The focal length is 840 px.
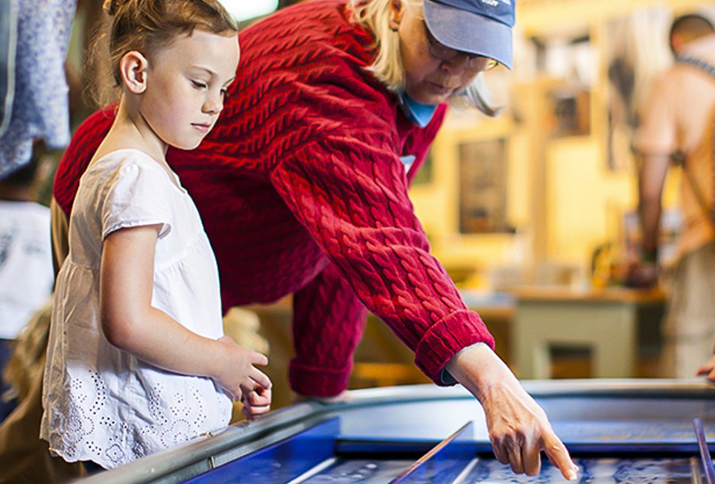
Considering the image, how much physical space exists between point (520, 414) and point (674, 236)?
3.89 m

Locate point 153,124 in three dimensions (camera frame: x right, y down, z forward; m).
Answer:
(-0.22, -0.13, 0.91)

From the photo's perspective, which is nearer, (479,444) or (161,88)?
(161,88)

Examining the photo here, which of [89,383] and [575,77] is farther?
[575,77]

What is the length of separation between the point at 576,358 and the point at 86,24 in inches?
111

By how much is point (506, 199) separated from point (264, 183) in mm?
5272

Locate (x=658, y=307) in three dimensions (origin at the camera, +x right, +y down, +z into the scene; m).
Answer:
(1.31, 0.28, 3.66)

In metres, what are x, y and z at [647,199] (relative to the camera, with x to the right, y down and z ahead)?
(1.19, -0.18, 3.45)

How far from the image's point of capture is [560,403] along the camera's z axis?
134 centimetres

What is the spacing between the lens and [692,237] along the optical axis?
3.19m

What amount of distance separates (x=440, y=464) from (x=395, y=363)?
3597mm

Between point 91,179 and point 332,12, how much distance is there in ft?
1.41

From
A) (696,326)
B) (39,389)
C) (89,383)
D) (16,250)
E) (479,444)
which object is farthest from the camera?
(696,326)

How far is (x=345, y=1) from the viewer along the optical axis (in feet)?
3.94

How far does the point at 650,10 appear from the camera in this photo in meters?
5.25

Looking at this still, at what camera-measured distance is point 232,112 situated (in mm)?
1116

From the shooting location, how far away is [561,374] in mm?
4105

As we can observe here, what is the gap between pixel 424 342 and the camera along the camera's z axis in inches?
33.7

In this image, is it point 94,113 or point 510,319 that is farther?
point 510,319

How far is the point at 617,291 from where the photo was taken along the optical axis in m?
3.54

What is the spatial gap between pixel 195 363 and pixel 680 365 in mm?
2736

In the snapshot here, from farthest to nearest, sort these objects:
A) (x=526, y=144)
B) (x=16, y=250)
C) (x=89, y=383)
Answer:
1. (x=526, y=144)
2. (x=16, y=250)
3. (x=89, y=383)

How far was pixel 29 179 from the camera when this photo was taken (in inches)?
82.4
